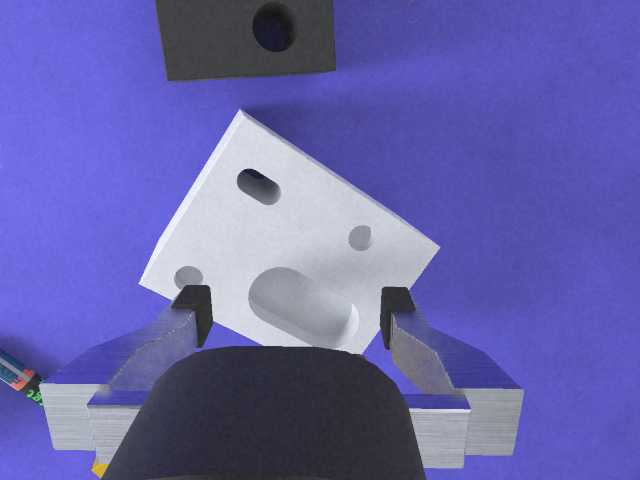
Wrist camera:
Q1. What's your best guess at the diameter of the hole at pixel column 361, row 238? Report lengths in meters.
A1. 0.011

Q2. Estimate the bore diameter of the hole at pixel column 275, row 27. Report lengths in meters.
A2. 0.017

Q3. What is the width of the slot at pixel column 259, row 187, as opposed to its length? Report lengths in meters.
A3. 0.009

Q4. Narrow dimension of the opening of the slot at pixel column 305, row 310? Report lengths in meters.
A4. 0.025

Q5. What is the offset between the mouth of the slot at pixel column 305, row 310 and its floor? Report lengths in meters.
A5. 0.012

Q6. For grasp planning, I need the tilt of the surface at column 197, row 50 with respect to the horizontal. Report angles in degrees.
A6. 0

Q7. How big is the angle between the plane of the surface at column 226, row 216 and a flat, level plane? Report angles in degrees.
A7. 0

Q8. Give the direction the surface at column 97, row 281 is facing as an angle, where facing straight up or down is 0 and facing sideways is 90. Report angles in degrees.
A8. 0

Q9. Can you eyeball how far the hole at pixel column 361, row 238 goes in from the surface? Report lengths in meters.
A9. 0.005

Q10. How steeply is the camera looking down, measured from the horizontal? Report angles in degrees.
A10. 69

